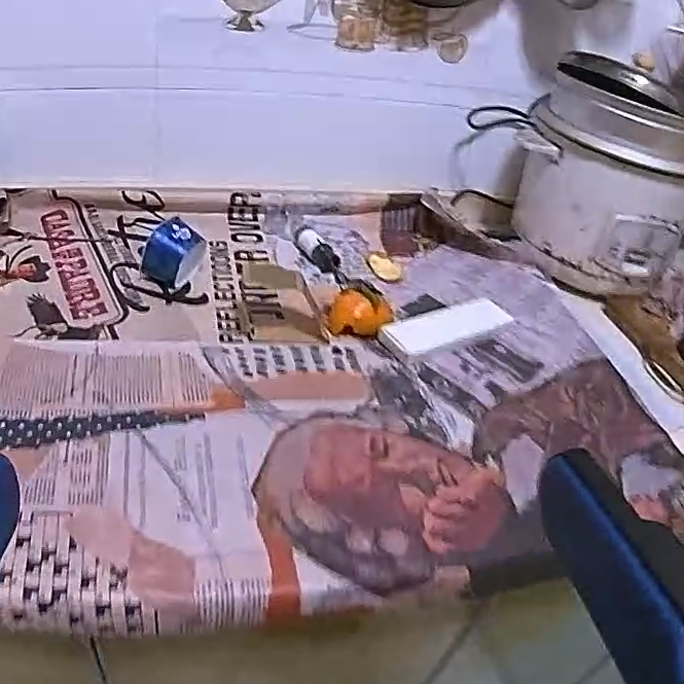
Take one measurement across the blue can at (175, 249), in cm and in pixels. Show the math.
Actual span ≈ 7.0 cm
Edges: (153, 280), (192, 227)
Apparent span = √((192 − 153)² + (280 − 227)²) = 66 px
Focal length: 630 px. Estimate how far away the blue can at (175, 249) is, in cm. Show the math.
Depth = focal length × actual span ÷ apparent span = 630 × 7.0 ÷ 66 = 66.8 cm
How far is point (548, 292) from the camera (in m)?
0.750
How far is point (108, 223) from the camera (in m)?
0.788
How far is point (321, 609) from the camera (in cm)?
38.3
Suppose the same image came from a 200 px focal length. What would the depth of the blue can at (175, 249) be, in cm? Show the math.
Depth = focal length × actual span ÷ apparent span = 200 × 7.0 ÷ 66 = 21.2 cm
